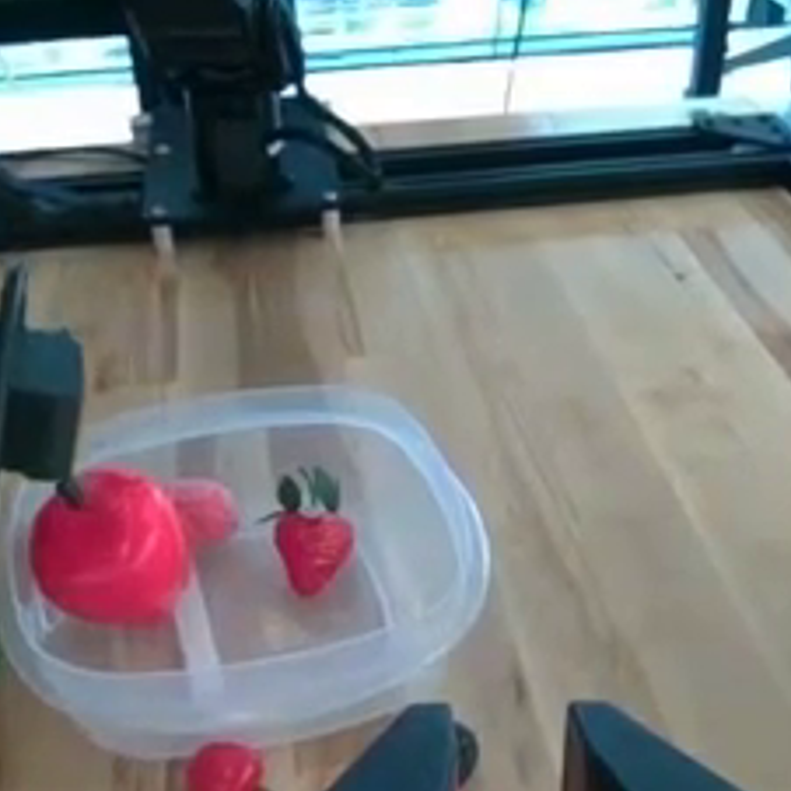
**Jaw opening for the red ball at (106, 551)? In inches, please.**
2.2 inches

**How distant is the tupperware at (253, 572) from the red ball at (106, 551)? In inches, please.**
2.8 inches

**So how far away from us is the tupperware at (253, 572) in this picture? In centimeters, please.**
46.5 centimeters

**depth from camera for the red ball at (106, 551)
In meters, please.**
0.412 meters

